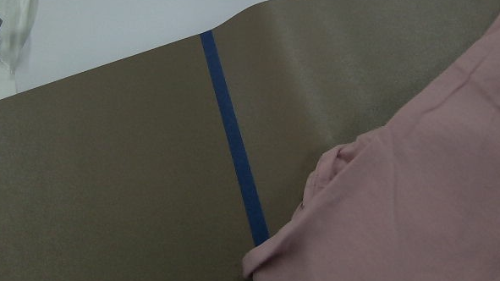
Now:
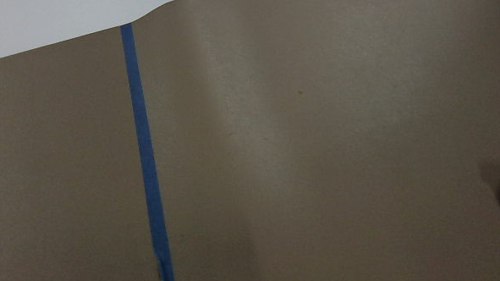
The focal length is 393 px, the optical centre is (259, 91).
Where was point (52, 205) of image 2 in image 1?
[146, 237]
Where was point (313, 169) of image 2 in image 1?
[440, 199]
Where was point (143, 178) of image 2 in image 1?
[242, 207]
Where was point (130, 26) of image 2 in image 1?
[211, 33]
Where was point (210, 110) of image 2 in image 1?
[309, 128]
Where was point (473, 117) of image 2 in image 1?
out of view
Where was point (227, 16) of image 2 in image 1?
[317, 18]
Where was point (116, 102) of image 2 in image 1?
[203, 121]
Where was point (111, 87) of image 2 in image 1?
[196, 103]
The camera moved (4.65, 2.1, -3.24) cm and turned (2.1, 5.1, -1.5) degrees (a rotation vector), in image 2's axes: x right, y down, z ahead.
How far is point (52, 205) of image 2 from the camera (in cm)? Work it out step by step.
Same point in image 1: (146, 237)
Lens distortion: small
Corrected for the turn = (146, 237) rotated by (-2.1, -5.1, 1.5) degrees = (101, 255)
Disparity in y = 255 − 205 = 50 px
Pixels from centre = 255 − 91 = 164 px
Depth = (focal length × move down − pixels from centre × move ahead) ÷ disparity = (393 × 2.1 − 164 × (-3.24)) ÷ 50 = (825.3 − (-531.36)) ÷ 50 = 1356.66 ÷ 50 = 27.1 cm
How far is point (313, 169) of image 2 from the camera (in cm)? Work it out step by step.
Same point in image 1: (440, 199)
Lens distortion: small
Corrected for the turn = (440, 199) rotated by (-2.1, -5.1, 1.5) degrees = (398, 215)
Disparity in x = 398 − 313 = 85 px
Pixels from centre = 398 − 259 = 139 px
Depth = (focal length × move right − pixels from centre × move ahead) ÷ disparity = (393 × 4.65 − 139 × (-3.24)) ÷ 85 = (1827.45 − (-450.36)) ÷ 85 = 2277.81 ÷ 85 = 26.8 cm
